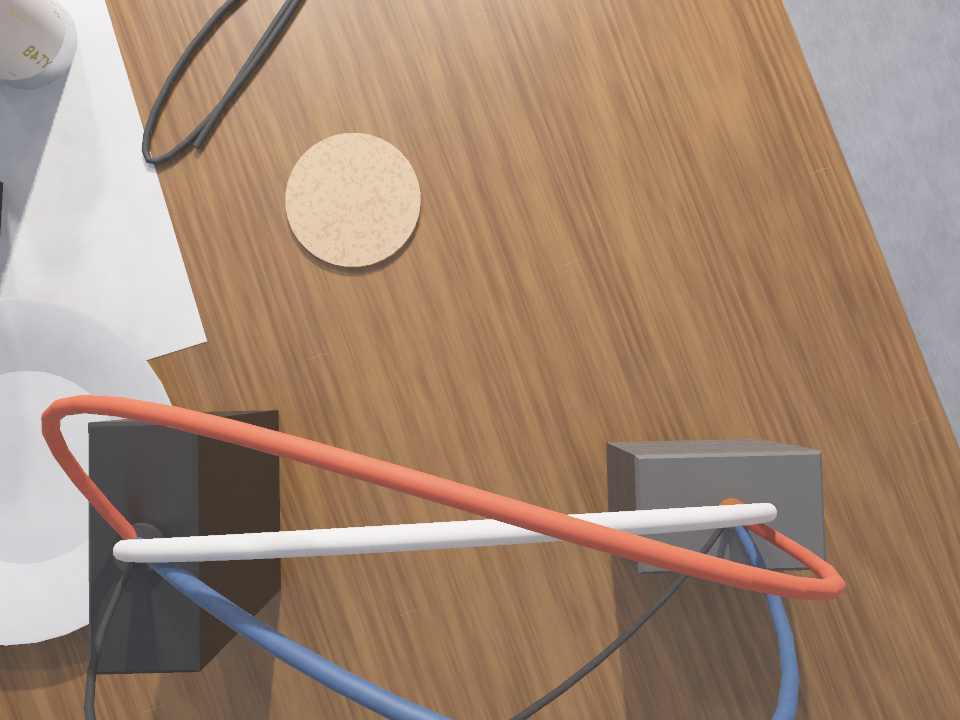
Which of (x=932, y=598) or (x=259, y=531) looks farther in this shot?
(x=932, y=598)

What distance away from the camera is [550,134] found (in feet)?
1.588

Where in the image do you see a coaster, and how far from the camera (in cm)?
(353, 200), 47.8 cm

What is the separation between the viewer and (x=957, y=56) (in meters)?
1.101

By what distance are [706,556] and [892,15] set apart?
4.092ft

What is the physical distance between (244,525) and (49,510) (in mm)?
169

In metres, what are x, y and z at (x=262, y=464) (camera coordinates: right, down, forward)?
(-0.136, 0.066, 0.437)

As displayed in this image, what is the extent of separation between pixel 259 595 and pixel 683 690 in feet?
0.940

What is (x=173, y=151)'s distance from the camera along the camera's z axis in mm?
478

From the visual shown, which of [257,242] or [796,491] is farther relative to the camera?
[257,242]

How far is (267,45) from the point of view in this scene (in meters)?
0.481

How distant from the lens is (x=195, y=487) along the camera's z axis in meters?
0.336

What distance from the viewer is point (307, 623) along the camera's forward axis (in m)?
0.471

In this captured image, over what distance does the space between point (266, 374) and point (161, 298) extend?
90 millimetres

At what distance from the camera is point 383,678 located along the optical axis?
1.542 ft

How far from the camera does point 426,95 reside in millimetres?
485

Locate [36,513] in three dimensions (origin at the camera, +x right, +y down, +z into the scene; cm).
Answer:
(-29.9, 10.3, 47.0)

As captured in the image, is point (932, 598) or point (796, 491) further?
point (932, 598)
